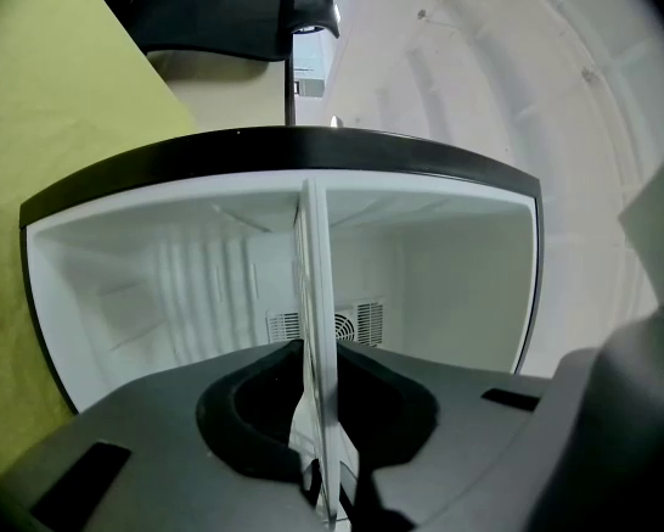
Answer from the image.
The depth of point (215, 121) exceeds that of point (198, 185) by 283 mm.
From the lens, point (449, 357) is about 235 mm away.
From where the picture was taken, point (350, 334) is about 306 mm away.
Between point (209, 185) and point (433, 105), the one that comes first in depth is point (209, 185).
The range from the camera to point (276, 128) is 62 mm.
